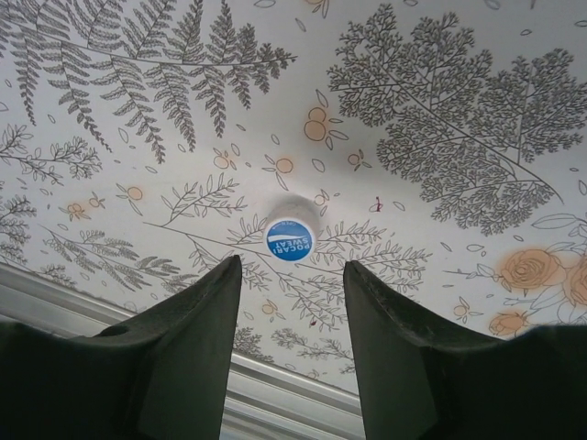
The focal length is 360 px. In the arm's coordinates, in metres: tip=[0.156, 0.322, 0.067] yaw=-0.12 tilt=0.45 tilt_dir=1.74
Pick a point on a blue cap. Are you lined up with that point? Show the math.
Blue cap: pixel (290, 238)
Going straight down, the gripper lands at: (303, 222)
Offset right in the image: about -0.007 m
Offset up in the image: about -0.010 m
Image right, in the arm's axes = (cos(yaw), sin(yaw)) = (cos(-0.12), sin(-0.12)) = (0.993, -0.120)
Image up, in the arm's axes = (-sin(yaw), cos(yaw)) = (0.120, 0.993)
Move = offset right * image right + offset up * image up = -0.007 * (0.993, -0.120) + (-0.010) * (0.120, 0.993) = (-0.008, -0.009) m
Target = tip + move = (0.156, 0.322) + (-0.008, -0.009) = (0.148, 0.313) m
Distance to move = sqrt((-0.008)^2 + (-0.009)^2) = 0.012 m
Lined up (within 0.02 m)? 0.012 < 0.02, so yes
